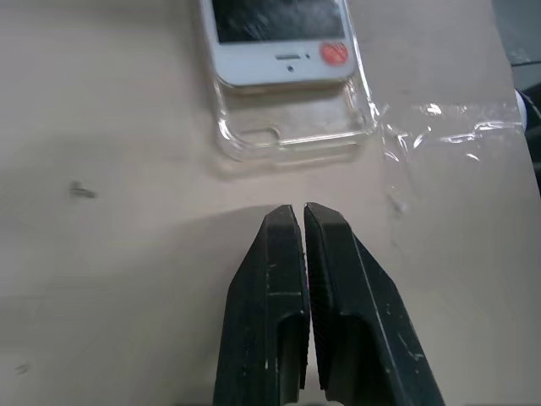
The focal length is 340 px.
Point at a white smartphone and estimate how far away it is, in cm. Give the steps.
Location: (264, 41)
Edges: (210, 43), (352, 43)
Size in the image = 352 − 210 = 142 px
Actual size ≈ 5.5 cm
Distance from the camera = focal length × actual size / size in the image = 340 × 5.5 / 142 = 13.2 cm
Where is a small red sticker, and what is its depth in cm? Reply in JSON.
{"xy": [333, 51], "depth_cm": 12.8}
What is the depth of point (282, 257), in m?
0.07
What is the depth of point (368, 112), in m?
0.13
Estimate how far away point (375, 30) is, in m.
0.14
